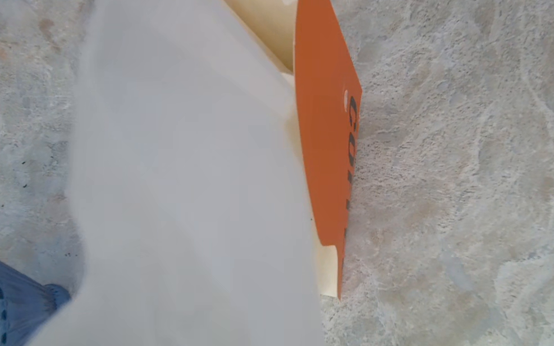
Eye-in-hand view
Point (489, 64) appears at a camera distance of 227 millimeters.
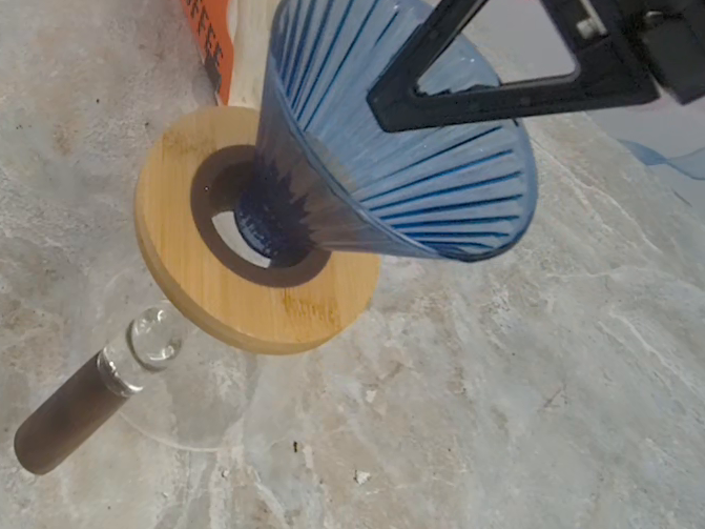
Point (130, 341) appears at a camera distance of 255 millimeters.
